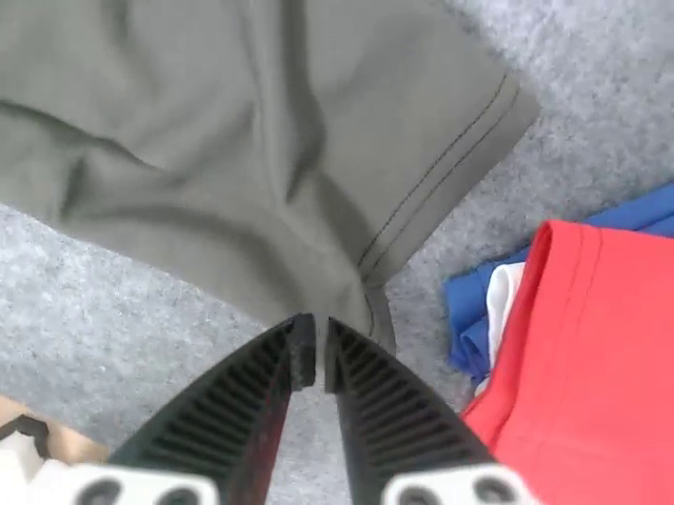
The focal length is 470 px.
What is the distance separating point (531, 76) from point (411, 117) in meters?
0.052

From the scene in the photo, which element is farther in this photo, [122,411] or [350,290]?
[122,411]

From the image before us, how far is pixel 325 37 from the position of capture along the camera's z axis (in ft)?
0.614

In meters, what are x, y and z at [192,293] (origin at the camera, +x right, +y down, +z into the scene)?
(-0.073, 0.019, 0.223)

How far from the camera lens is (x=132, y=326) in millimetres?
227

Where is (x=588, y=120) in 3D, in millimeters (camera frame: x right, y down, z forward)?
(103, -57, 204)

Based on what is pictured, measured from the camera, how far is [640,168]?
213 millimetres

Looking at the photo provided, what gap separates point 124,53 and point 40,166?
0.200 feet

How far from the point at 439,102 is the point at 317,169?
5.8cm

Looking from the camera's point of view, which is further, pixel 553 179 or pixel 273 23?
pixel 553 179

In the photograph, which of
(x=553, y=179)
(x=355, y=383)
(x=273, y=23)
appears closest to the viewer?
(x=355, y=383)

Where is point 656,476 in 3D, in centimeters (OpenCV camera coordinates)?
(13.6, 9.8, 20.8)

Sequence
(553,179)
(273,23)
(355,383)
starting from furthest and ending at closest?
(553,179) → (273,23) → (355,383)

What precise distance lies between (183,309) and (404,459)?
167 mm

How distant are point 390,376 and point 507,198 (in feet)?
0.442

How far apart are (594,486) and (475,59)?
192 mm

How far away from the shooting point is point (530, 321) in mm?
193

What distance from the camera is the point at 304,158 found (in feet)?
0.661

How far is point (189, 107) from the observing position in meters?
0.194

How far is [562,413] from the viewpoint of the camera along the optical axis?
196mm

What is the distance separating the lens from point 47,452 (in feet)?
0.840

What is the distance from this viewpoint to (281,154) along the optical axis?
0.646 ft
